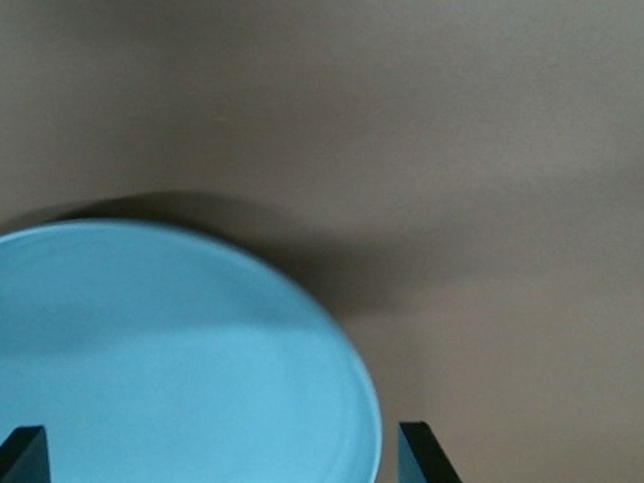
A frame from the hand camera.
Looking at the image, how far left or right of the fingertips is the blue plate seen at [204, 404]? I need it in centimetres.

left 1.4 centimetres

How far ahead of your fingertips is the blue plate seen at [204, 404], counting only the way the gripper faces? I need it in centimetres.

8.4 centimetres

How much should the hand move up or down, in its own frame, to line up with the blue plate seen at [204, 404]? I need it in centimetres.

down 3.0 centimetres

